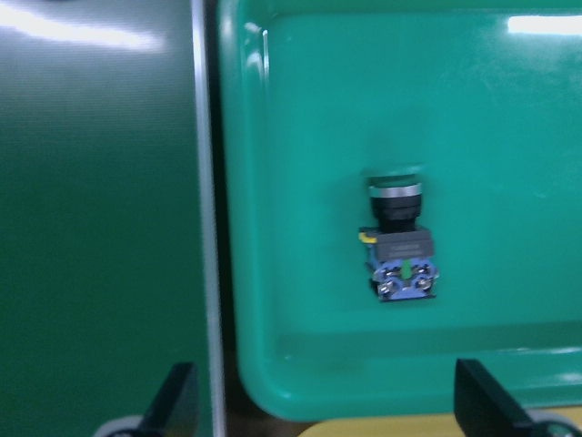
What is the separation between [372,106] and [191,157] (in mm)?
125

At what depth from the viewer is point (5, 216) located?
182 millimetres

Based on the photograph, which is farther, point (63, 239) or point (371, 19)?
point (371, 19)

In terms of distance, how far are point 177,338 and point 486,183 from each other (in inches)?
7.95

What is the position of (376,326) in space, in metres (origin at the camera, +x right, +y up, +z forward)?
(0.051, -0.071, 0.269)

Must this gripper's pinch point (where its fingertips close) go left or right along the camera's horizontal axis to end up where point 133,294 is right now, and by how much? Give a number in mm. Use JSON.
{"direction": "left", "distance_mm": 84}

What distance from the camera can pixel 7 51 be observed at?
17.6 centimetres

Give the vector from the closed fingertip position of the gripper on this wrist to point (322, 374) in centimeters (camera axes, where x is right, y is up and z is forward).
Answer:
(0.5, -3.8, 9.9)

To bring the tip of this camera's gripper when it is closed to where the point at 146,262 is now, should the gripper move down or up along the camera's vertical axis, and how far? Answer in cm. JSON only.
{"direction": "up", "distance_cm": 3.9}

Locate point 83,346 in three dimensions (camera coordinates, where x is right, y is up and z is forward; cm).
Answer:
(-9.6, -5.9, 19.0)

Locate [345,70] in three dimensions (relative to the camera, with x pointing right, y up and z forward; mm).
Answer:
(29, 88, 254)

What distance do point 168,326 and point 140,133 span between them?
0.087 metres

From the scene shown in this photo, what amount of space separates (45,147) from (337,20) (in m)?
0.174

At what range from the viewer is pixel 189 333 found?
19.2 cm

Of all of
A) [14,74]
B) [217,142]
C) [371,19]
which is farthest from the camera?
[371,19]

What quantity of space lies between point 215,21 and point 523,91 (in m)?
0.189

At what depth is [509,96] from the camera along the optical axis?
0.852 feet

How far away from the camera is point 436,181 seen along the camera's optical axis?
0.860ft

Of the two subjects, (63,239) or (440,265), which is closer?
(63,239)

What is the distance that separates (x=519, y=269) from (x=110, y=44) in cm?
26.1

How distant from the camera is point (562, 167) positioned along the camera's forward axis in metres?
0.265

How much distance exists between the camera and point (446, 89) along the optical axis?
0.258 meters

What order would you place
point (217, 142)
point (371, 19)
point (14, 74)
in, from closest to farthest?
point (14, 74), point (217, 142), point (371, 19)

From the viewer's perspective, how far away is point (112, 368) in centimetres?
19.1

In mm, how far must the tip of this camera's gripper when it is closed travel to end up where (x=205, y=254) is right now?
74

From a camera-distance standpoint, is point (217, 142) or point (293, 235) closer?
point (217, 142)

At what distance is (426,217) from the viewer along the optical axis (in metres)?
0.263
